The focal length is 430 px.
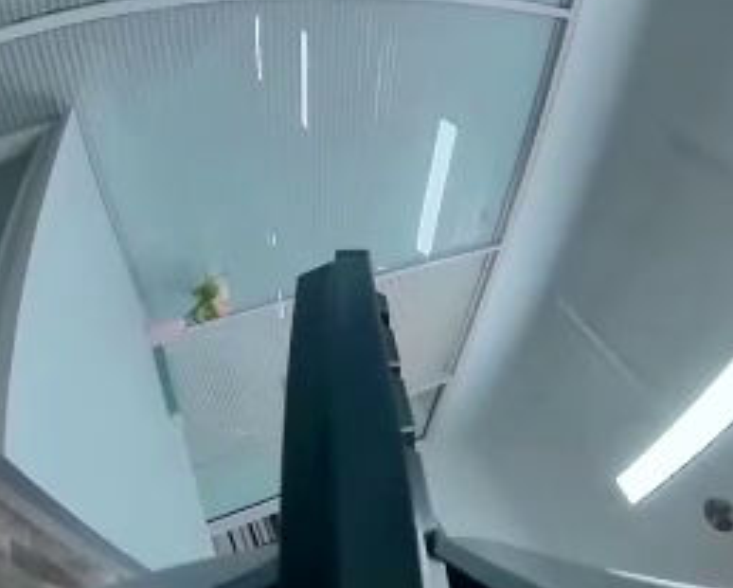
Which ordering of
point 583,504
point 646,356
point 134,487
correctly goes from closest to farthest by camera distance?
point 134,487 < point 646,356 < point 583,504

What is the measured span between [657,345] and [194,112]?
9.066 ft

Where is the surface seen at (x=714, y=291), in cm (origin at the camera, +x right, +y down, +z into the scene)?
(191.0, -5.6, 197.8)

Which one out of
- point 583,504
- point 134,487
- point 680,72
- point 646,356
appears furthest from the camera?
point 583,504

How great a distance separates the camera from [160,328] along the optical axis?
1.350 m

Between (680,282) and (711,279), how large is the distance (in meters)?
0.188

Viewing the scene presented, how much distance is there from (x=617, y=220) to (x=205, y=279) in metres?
2.358

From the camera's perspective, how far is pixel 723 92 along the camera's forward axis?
1765 millimetres

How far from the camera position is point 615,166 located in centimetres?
215.6

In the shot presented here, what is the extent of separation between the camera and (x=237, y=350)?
1794 millimetres

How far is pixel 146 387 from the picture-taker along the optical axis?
1.060 meters

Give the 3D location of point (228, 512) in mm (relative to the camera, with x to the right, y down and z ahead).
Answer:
(-1006, 1561, 2777)

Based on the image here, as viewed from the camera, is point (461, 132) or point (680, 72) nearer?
point (461, 132)

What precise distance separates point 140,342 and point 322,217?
75.8 centimetres

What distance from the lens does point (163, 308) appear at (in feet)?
4.874

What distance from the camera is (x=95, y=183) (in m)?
1.093

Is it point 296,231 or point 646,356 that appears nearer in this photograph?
point 296,231

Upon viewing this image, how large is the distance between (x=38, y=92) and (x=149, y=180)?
1.276 feet

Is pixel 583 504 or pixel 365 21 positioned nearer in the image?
pixel 365 21

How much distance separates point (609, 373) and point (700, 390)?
59.8 cm

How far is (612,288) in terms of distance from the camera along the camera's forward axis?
2513 millimetres

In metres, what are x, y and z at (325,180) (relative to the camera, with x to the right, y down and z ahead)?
(-0.142, -0.395, 1.473)

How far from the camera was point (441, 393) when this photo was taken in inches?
114.42
